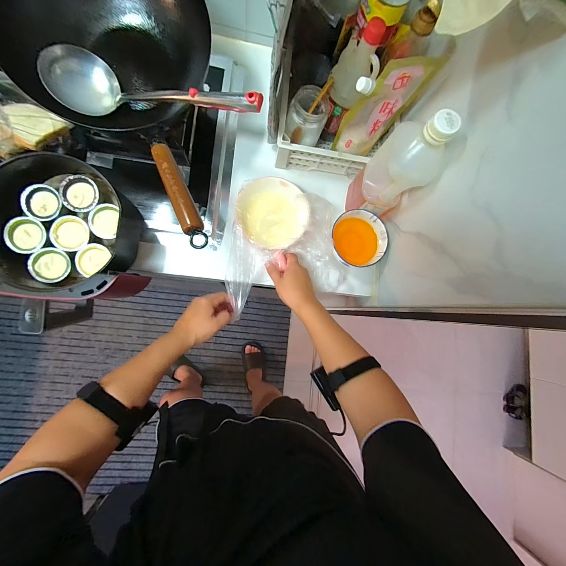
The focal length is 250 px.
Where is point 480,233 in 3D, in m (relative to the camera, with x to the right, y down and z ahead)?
(0.258, -0.065, 0.323)

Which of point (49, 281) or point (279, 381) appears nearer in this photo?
point (49, 281)

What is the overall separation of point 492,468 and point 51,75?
98.39 inches

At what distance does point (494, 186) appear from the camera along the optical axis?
309 mm

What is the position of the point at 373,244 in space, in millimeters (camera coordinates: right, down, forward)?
(205, -88, 558)

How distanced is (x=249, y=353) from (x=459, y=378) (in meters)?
1.31

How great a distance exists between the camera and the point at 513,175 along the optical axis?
28.6 centimetres

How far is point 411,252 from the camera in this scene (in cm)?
46.2

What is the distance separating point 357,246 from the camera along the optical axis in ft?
1.85

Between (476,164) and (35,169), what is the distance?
0.73 m

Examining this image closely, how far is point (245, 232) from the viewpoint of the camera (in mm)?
491

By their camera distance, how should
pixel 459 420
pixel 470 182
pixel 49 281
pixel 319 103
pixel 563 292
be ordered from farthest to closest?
1. pixel 459 420
2. pixel 319 103
3. pixel 49 281
4. pixel 470 182
5. pixel 563 292

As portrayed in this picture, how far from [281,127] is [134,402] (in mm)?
554

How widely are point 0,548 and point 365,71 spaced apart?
2.378 feet

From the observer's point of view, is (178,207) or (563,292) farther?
(178,207)

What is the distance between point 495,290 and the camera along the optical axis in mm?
304

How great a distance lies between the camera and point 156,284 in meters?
1.23

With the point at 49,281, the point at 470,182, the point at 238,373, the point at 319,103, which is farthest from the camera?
the point at 238,373

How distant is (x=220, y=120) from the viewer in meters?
0.56

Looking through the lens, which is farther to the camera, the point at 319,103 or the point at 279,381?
the point at 279,381

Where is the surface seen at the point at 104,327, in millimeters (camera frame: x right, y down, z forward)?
(-881, 219, 1218)

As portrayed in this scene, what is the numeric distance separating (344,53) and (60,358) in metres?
1.59

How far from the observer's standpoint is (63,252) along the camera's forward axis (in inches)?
17.43
